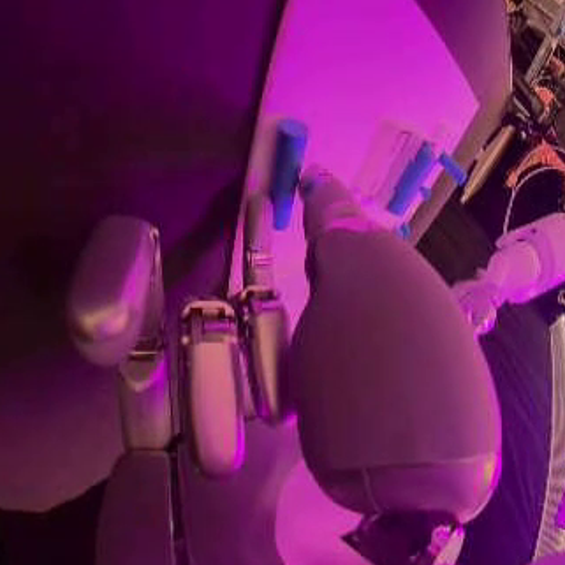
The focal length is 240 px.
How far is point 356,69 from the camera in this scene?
102mm

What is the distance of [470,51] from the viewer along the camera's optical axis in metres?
0.146

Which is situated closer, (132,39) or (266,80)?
(132,39)

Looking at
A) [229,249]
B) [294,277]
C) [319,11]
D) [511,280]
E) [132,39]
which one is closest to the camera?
[132,39]

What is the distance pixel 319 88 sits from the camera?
10.0cm

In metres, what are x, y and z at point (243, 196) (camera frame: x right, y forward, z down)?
(-0.020, 0.120, -0.036)

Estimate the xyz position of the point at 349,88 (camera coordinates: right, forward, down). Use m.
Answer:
(0.035, 0.109, -0.085)

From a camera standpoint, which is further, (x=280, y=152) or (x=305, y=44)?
(x=280, y=152)

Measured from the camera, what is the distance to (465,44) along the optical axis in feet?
0.441

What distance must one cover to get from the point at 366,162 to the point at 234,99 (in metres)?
0.122

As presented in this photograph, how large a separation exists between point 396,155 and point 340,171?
5.6cm

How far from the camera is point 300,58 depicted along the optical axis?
8.4 centimetres

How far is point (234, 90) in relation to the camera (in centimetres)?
8.1

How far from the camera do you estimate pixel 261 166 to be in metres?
0.112

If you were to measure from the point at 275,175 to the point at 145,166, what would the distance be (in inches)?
2.44

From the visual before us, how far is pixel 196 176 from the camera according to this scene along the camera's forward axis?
0.097 m

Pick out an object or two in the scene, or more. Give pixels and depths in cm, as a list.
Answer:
- peg (289, 169): 10.8 cm

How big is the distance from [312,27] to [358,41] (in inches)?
1.23
